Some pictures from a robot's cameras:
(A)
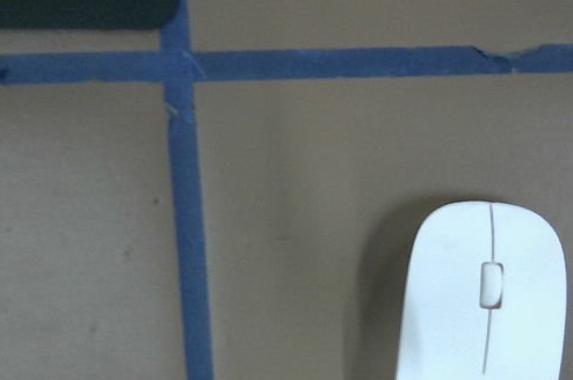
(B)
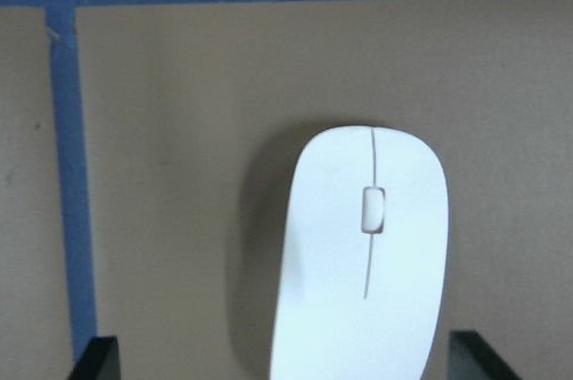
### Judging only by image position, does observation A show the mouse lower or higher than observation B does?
lower

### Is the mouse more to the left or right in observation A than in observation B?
right

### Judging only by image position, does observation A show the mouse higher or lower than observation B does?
lower

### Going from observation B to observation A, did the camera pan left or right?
left

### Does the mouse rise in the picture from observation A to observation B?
yes

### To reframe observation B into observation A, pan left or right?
left

